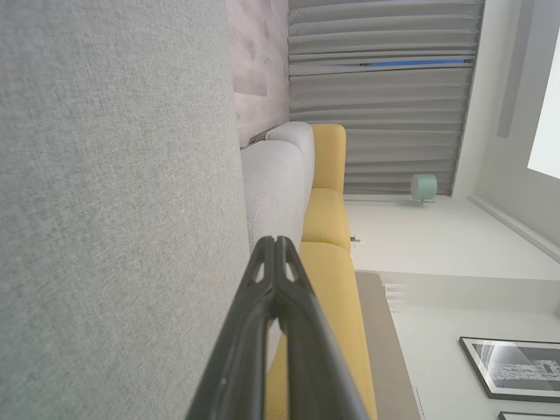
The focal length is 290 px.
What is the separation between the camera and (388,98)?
3.340 meters

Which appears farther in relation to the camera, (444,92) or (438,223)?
(444,92)

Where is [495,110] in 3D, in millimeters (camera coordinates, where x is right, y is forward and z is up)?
(2394, 3185, 1107)

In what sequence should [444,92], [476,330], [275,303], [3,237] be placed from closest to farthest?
[275,303], [3,237], [476,330], [444,92]

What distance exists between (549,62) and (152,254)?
3539 millimetres

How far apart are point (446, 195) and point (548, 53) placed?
5.539ft

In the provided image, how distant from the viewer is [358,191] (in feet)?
12.276

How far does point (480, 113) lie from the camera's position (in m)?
3.224

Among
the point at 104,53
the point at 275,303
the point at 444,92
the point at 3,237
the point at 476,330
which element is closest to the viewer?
the point at 275,303

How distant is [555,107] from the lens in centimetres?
245.7

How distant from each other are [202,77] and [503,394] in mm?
2025

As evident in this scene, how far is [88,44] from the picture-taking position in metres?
0.138

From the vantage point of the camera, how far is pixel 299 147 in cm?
169.7

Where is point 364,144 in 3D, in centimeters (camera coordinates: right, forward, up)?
(103.1, 354.4, 79.7)

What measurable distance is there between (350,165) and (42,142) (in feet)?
12.159

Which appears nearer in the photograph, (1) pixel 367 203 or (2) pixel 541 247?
(2) pixel 541 247

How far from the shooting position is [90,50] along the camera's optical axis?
0.140 meters

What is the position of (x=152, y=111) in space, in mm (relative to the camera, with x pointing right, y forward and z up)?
(-85, 189, 66)

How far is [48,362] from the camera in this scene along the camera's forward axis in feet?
0.384

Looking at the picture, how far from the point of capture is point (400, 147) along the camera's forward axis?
3.499 m

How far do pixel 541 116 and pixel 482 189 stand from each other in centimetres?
106.1

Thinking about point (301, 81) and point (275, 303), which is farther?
point (301, 81)

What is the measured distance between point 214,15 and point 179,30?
0.097 m
